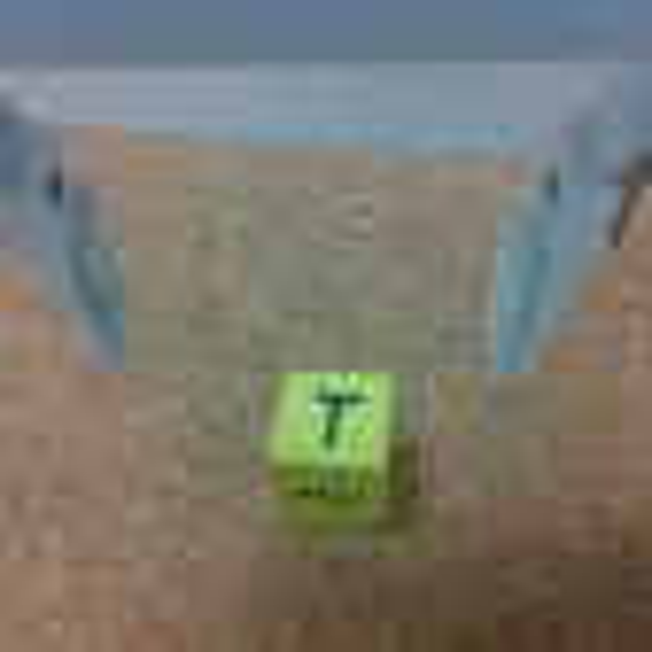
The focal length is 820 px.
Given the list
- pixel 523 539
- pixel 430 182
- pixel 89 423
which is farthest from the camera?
pixel 430 182

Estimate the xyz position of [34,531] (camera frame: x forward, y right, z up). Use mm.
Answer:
(258, -94, -64)

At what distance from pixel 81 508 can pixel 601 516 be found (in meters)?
0.164

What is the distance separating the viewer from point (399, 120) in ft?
1.281

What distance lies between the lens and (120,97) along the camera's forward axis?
0.406m

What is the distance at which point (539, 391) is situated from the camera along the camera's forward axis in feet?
0.948

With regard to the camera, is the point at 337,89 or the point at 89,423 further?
the point at 337,89

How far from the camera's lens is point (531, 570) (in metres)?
0.245

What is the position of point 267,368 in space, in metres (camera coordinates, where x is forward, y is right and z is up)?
(0.299, -0.024, -0.015)

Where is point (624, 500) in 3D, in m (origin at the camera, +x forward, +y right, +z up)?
(0.260, 0.092, -0.055)

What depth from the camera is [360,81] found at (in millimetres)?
406

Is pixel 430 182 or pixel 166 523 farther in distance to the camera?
pixel 430 182

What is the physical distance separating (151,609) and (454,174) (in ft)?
0.748

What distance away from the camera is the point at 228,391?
29.3 cm

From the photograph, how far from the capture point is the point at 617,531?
0.253 m

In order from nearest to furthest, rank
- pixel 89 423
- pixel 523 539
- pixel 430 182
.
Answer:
1. pixel 523 539
2. pixel 89 423
3. pixel 430 182

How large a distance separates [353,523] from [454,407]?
0.189ft

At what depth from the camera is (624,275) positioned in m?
0.326

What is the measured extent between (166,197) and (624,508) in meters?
0.229

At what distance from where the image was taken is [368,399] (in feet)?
0.811

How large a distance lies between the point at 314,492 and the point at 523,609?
0.069 m

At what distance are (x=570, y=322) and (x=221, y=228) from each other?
15.0cm

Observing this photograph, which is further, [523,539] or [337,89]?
[337,89]
